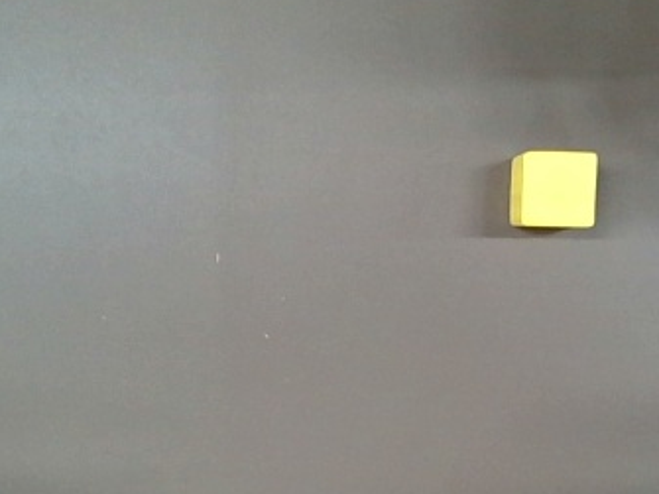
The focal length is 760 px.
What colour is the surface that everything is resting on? The surface is a plain grey.
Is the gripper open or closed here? Can't tell, no gripper is visible.
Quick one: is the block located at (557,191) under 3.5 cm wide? nope
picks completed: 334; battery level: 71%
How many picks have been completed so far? 334 picks
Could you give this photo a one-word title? Solitude
